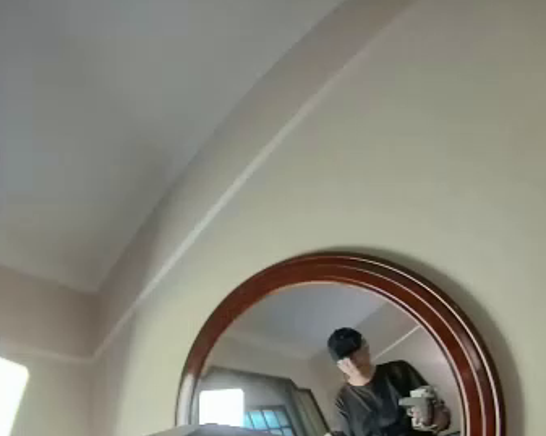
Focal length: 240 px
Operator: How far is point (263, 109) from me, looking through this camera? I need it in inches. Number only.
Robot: 50.8
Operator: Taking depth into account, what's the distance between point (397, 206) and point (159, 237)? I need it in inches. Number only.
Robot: 40.4
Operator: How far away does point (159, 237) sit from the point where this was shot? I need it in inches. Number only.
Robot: 45.2
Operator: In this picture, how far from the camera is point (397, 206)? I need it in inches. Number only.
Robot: 23.7
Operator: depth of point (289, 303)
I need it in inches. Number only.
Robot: 23.5
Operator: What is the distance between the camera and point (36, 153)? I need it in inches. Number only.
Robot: 36.2
